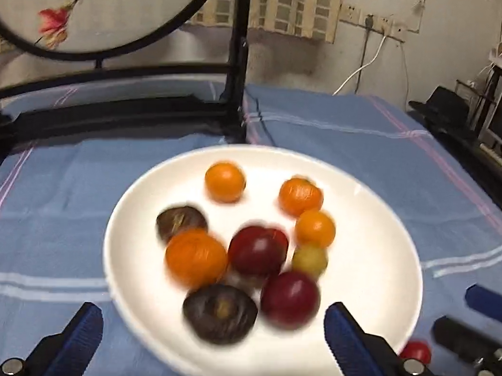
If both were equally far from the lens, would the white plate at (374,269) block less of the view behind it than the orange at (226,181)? no
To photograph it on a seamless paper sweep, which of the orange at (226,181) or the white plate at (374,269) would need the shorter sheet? the orange
